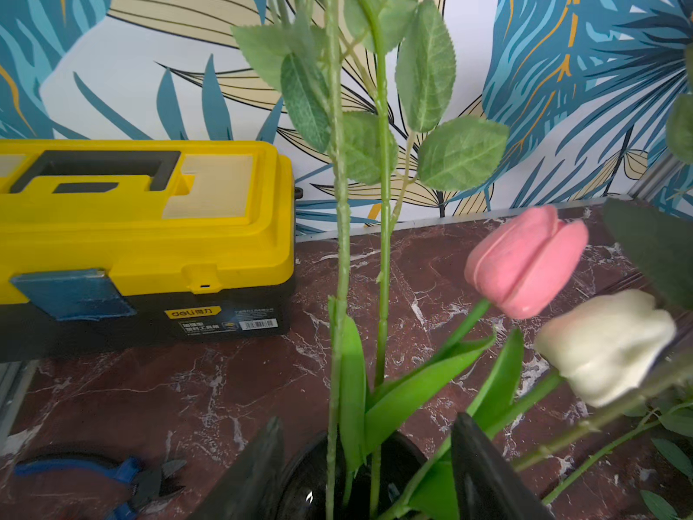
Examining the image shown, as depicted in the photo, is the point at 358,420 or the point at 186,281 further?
the point at 186,281

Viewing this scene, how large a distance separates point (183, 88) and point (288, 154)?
13.7 centimetres

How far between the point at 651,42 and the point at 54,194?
0.80 meters

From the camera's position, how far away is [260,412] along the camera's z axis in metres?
0.34

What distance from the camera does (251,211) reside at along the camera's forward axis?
0.28 metres

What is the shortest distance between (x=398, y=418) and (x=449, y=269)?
373mm

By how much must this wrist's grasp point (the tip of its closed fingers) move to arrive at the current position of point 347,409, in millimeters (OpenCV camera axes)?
(-6, 19, 50)

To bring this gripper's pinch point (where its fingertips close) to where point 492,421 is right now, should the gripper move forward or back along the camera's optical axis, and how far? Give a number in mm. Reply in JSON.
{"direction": "forward", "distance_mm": 31}

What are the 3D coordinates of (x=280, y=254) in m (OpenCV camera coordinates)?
(-0.059, -0.004, 0.274)

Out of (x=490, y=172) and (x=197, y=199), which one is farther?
(x=197, y=199)

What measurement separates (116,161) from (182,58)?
124 mm

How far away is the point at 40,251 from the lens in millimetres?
247

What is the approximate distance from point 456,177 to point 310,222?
40.0cm

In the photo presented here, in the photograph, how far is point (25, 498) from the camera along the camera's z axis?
288mm

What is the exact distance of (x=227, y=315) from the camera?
337 mm

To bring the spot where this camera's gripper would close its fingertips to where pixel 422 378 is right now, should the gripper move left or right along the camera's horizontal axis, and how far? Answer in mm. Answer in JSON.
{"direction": "right", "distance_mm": 27}

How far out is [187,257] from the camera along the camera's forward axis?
26.1 cm

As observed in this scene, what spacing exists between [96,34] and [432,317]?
0.48 meters

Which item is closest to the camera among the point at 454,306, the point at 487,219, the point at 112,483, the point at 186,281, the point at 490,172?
the point at 490,172

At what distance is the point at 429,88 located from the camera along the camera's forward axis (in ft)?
0.48

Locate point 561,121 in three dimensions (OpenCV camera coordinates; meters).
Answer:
(0.385, -0.231, 0.491)

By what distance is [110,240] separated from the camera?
0.25 metres

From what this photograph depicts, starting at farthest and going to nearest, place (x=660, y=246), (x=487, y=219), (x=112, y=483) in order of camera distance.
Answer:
(x=487, y=219) > (x=112, y=483) > (x=660, y=246)

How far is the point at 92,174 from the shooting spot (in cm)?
29.8

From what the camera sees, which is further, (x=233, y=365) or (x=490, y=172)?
(x=233, y=365)

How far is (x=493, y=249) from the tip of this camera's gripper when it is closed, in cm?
7.9

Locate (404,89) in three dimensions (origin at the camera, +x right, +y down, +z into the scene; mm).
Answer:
(29, -79, 143)
